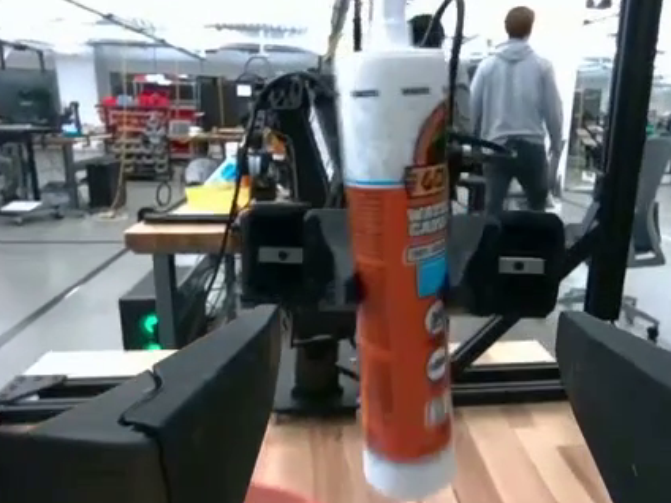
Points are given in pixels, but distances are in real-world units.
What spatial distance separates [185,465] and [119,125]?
20.392ft

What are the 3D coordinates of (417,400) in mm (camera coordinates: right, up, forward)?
(40, -72, 245)

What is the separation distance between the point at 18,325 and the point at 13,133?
3197mm

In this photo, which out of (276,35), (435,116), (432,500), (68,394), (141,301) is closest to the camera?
(435,116)

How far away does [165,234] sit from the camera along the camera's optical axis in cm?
183.3

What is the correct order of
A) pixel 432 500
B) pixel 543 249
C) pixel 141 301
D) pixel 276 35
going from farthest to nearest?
pixel 276 35
pixel 141 301
pixel 432 500
pixel 543 249

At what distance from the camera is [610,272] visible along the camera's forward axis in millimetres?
624

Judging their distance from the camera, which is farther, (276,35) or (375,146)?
(276,35)

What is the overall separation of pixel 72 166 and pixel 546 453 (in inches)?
241.00

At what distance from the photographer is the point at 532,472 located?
1.818ft

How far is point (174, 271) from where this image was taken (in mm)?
1957

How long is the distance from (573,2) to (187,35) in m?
3.97

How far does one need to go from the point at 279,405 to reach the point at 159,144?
18.128 ft

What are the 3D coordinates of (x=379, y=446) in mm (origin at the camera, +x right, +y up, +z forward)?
(22, -97, 254)

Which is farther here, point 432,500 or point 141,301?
point 141,301

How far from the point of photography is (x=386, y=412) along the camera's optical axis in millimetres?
249

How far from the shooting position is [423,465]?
9.80 inches

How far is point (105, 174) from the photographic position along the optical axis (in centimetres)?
572.9

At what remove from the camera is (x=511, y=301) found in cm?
31.7

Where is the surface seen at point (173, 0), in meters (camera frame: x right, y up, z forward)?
(-1.701, 2.658, 5.556)

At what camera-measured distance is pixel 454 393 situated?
0.69 metres

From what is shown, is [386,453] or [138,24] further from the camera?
[138,24]

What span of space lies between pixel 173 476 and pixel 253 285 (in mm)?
274
